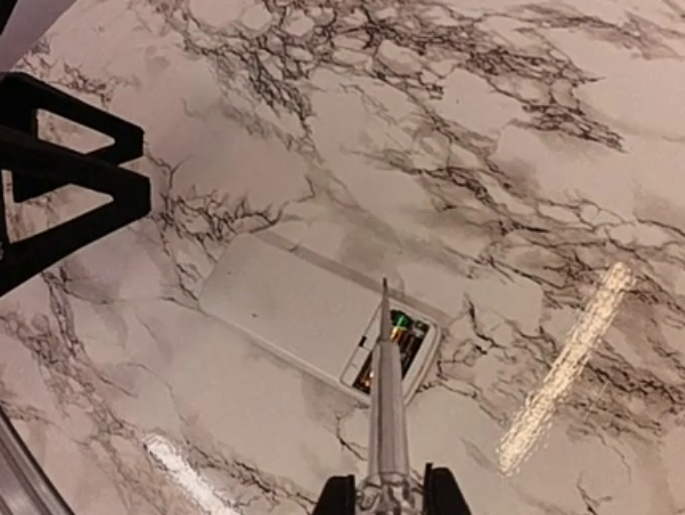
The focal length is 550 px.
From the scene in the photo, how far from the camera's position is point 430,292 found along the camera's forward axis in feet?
0.969

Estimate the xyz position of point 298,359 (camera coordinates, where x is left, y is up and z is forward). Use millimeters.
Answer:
(23, -53, 282)

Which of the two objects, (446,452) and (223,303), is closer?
(446,452)

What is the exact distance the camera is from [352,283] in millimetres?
290

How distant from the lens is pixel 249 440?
0.947ft

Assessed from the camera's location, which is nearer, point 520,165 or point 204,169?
point 520,165

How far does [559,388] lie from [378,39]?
26.6 centimetres

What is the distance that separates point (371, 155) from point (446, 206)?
60 millimetres

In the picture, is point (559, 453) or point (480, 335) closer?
point (559, 453)

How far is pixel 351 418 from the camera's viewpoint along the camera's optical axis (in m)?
0.281

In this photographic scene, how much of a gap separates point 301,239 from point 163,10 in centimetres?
28.8

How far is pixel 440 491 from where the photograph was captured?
84 mm

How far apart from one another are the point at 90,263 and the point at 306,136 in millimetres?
177

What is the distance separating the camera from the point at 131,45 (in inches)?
17.55

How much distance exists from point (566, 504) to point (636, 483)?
1.46 inches

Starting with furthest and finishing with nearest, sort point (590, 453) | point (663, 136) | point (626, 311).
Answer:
point (663, 136) → point (626, 311) → point (590, 453)

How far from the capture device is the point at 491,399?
26.7 cm

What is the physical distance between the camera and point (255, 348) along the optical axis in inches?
12.15

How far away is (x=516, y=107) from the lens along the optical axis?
0.326 metres

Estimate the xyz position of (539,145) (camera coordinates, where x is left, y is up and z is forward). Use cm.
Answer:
(-11.9, 6.6, 31.2)

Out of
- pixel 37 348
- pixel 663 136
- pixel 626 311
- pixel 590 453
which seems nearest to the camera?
pixel 590 453

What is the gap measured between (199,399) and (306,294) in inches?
3.53

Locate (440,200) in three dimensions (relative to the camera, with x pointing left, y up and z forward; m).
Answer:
(-0.057, 0.033, 0.315)
